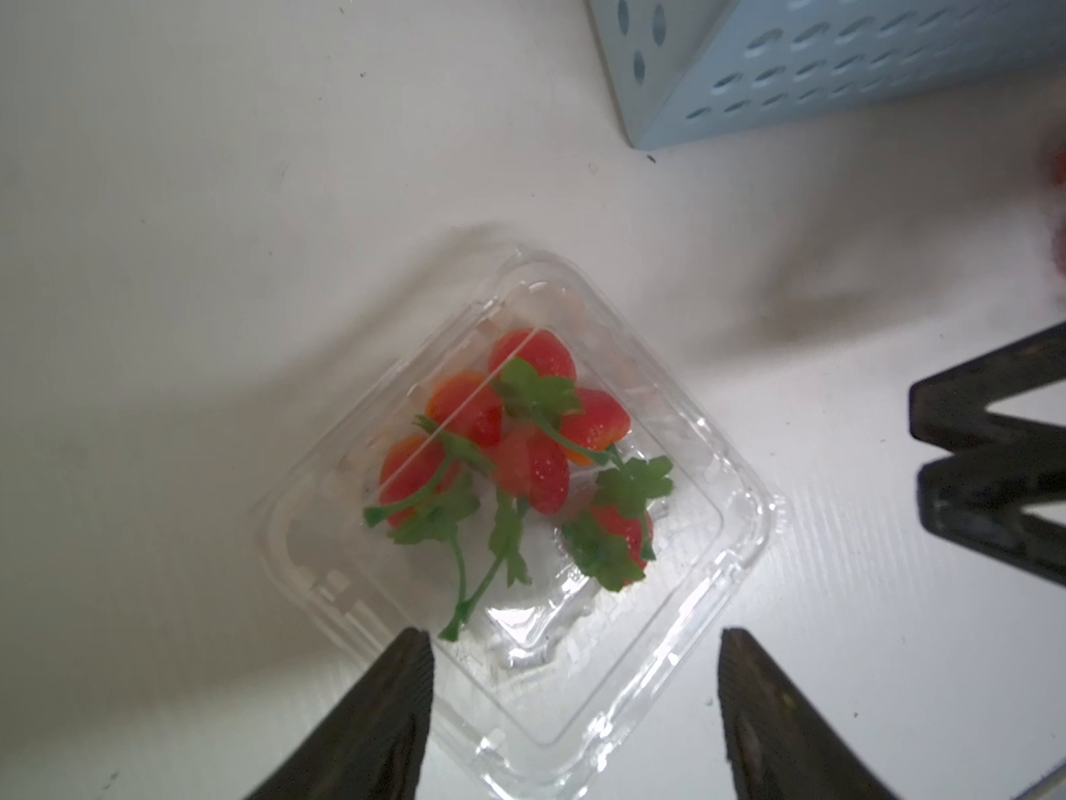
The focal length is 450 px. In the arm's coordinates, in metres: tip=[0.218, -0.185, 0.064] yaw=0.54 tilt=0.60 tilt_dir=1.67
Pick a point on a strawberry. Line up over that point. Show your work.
Strawberry: at (545, 351)
Going straight down, the gripper lands at: (535, 579)
Offset right in the picture ≈ 0.002 m
Offset up in the picture ≈ 0.067 m
Picture right, in the arm's axes = (cos(yaw), sin(yaw)) = (cos(0.54), sin(0.54)) = (0.858, 0.514)
Picture up, in the arm's axes = (-sin(yaw), cos(yaw)) = (-0.514, 0.858)
Move = offset right × picture right + offset up × picture up = 0.002 × (0.858, 0.514) + 0.067 × (-0.514, 0.858) = (-0.033, 0.059) m
Target = tip + move = (0.218, -0.185) + (-0.033, 0.059) = (0.185, -0.126) m
Length of the move = √((-0.033)² + 0.059²) = 0.068 m
Lined up before moving (within 0.02 m)? 0.068 ≥ 0.02, so no
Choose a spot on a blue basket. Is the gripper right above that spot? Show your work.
Blue basket: at (718, 68)
Going straight down, the gripper lands at: (535, 579)
Offset right in the picture ≈ 0.040 m
Offset up in the picture ≈ 0.133 m
Picture right, in the arm's axes = (cos(yaw), sin(yaw)) = (cos(0.54), sin(0.54)) = (0.858, 0.514)
Picture up, in the arm's axes = (-sin(yaw), cos(yaw)) = (-0.514, 0.858)
Move = offset right × picture right + offset up × picture up = 0.040 × (0.858, 0.514) + 0.133 × (-0.514, 0.858) = (-0.034, 0.135) m
Target = tip + move = (0.218, -0.185) + (-0.034, 0.135) = (0.184, -0.050) m
Length of the move = √((-0.034)² + 0.135²) = 0.139 m
Lined up (within 0.02 m)? 0.139 ≥ 0.02, so no
